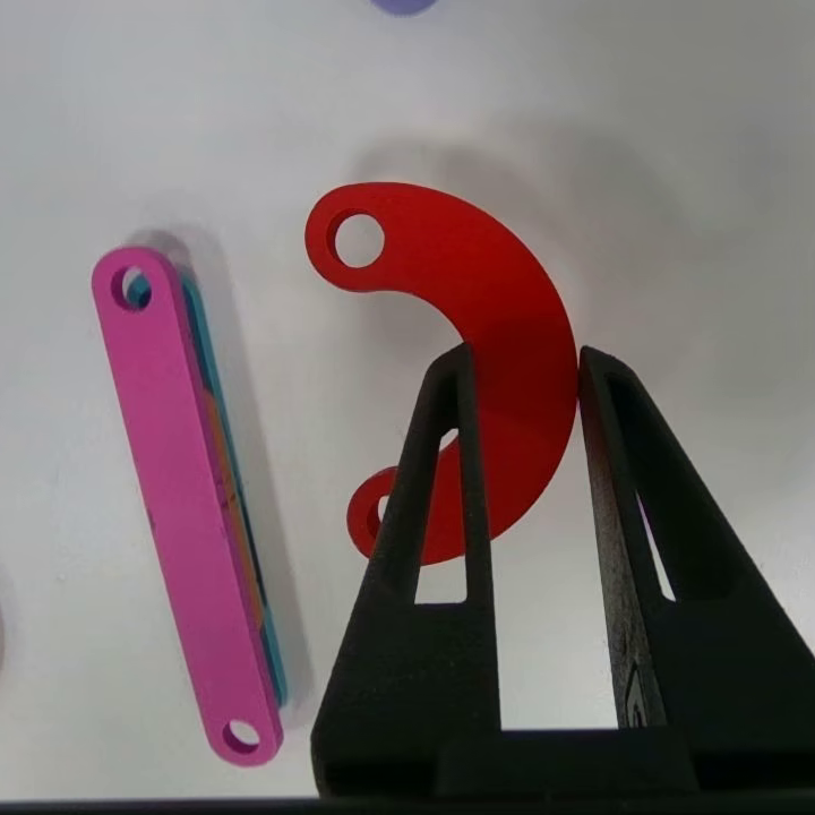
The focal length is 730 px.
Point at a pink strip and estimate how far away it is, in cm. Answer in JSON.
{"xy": [145, 332], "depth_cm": 16.0}
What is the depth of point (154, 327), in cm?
15.9
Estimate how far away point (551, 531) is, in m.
0.166
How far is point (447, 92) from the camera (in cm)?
14.8
